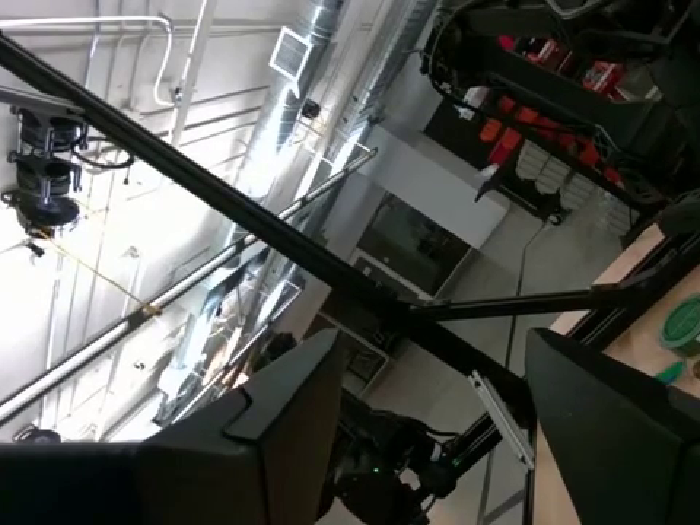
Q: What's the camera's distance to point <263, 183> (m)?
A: 4.666 metres
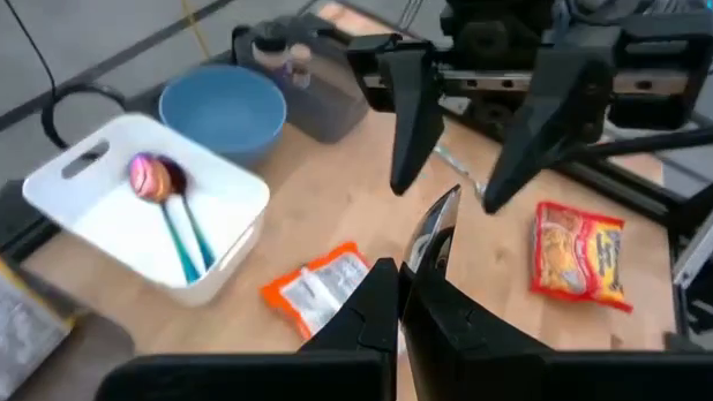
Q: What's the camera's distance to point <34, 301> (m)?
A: 0.305 metres
